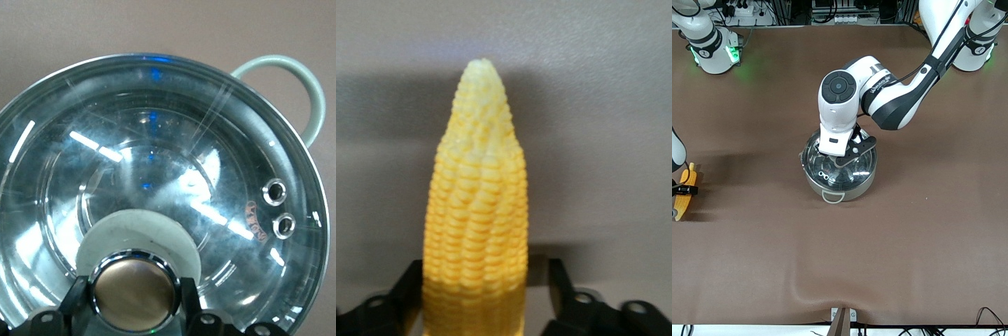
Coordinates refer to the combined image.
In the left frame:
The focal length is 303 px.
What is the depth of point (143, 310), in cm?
15.1
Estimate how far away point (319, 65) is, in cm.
29.8
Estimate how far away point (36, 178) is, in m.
0.228
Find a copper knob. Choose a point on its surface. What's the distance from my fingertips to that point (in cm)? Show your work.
Where the fingertips would meet: at (135, 303), depth ≈ 16.4 cm
Copper knob: at (134, 289), depth ≈ 15.0 cm
Forward = object depth - fingertip depth = 15.0 - 16.4 = -1.4 cm
Right of the fingertips ≈ 0.1 cm
Down from the fingertips ≈ -1.2 cm
Distance = √(forward² + right² + down²) = √((-1.4)² + 0.1² + (-1.2)²) = 1.8 cm
